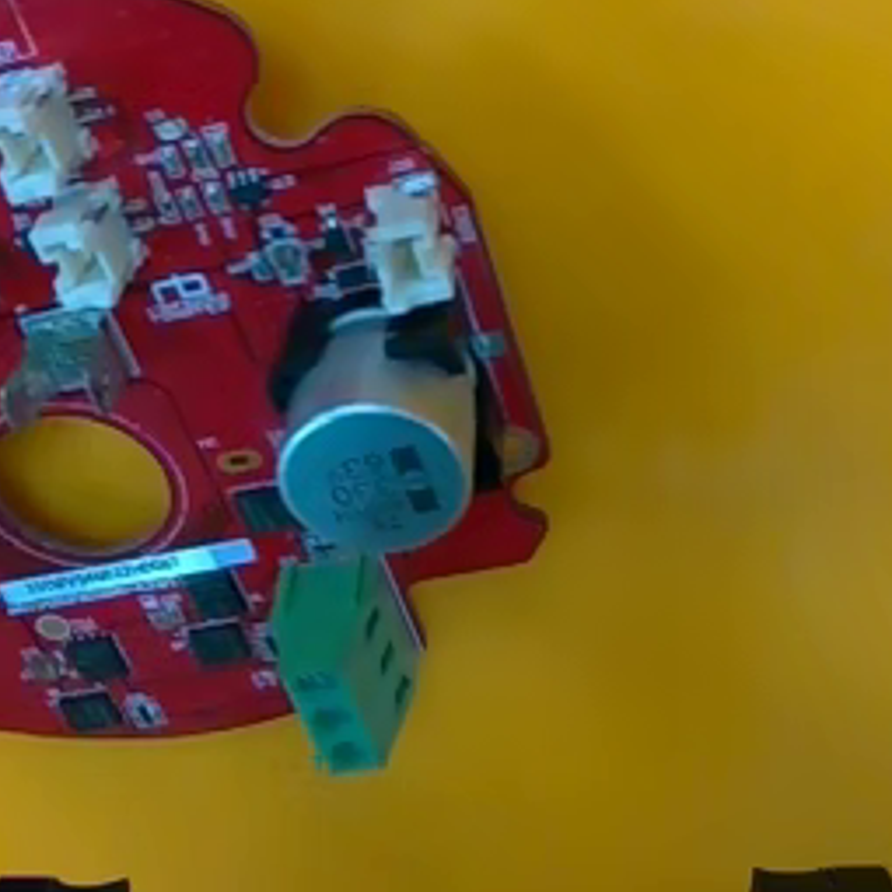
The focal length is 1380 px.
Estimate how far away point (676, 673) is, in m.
0.147
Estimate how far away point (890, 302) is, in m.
0.128
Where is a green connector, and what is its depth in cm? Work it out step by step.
Position in the image: (348, 652)
Edges: (328, 561), (366, 767)
Size in pixels = √((366 - 328)² + (767 - 561)²) = 209 px
True size ≈ 2.0 cm
Depth = focal length × true size / size in pixels = 1380 × 2.0 / 209 = 13.2 cm
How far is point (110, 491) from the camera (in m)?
0.138
